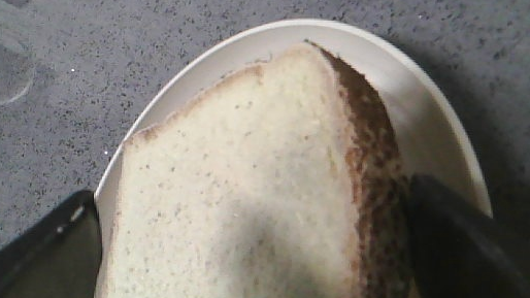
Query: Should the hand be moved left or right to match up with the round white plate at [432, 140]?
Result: right
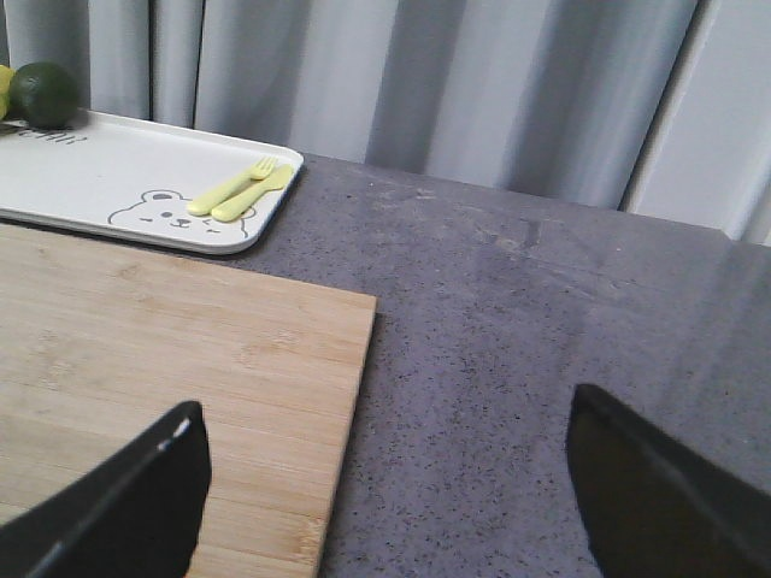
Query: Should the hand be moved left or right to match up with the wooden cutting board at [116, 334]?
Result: left
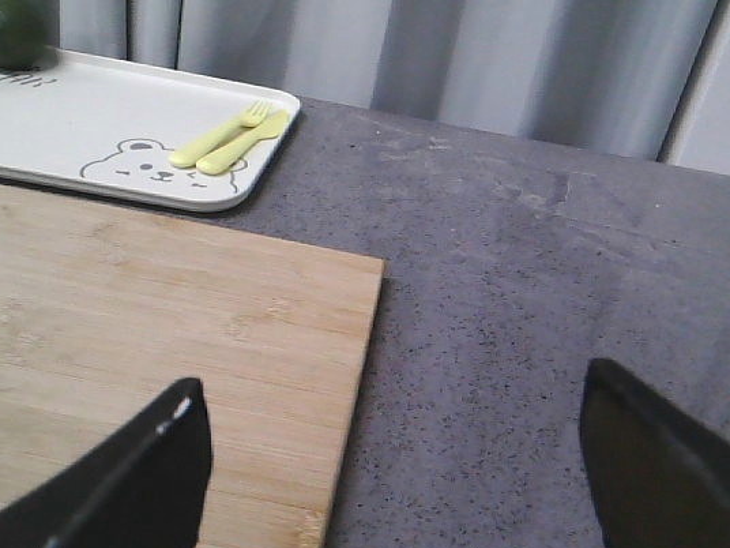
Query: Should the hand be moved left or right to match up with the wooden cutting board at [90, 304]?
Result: left
